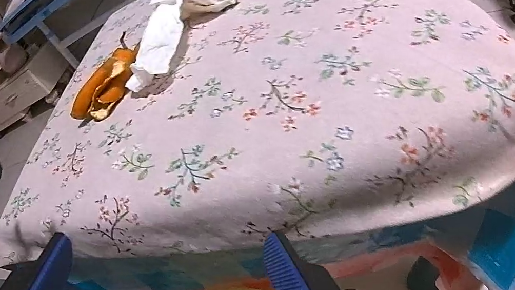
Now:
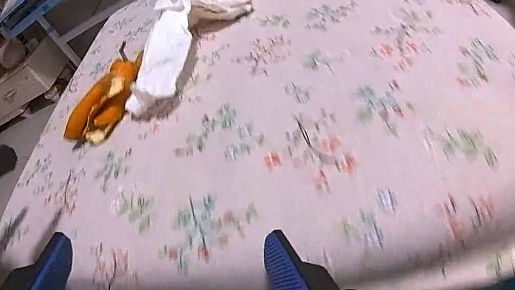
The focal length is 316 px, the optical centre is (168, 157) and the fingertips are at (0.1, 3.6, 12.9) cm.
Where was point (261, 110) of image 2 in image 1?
[242, 79]
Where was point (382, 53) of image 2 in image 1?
[346, 27]
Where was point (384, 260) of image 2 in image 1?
[346, 180]
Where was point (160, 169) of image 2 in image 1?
[156, 131]
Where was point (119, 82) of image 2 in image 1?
[120, 66]
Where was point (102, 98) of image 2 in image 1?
[106, 79]
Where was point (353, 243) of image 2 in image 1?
[317, 166]
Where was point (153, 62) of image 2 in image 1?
[149, 47]
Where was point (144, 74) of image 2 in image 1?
[142, 56]
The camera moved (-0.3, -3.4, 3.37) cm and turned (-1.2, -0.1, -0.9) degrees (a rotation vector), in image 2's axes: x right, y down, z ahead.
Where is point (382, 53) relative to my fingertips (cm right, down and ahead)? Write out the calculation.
Same point in image 1: (346, 27)
Lens distortion: too large to triangulate
Depth by eye ~ 16.9 cm
Right of the camera ~ 14.5 cm
Down from the camera ~ -7.1 cm
Offset = (right, down, depth) - fingertips = (14.5, -7.1, 16.9) - (0.1, 3.6, 12.9) = (14.4, -10.7, 4.0) cm
Between the fingers? no
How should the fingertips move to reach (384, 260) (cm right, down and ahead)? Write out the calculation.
Same point in image 1: (346, 180)
Lens distortion: too large to triangulate
Depth by eye ~ 11.1 cm
Right of the camera ~ 9.7 cm
Down from the camera ~ 4.6 cm
Offset = (right, down, depth) - fingertips = (9.7, 4.6, 11.1) - (0.1, 3.6, 12.9) = (9.6, 1.0, -1.8) cm
Between the fingers? no
